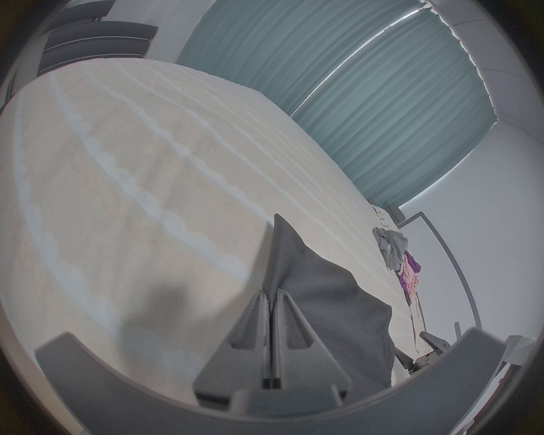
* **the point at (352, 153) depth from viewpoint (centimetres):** 134.5
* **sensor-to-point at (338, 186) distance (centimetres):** 57.4
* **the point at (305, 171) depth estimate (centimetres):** 37.6
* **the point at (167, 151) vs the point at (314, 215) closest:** point at (167, 151)
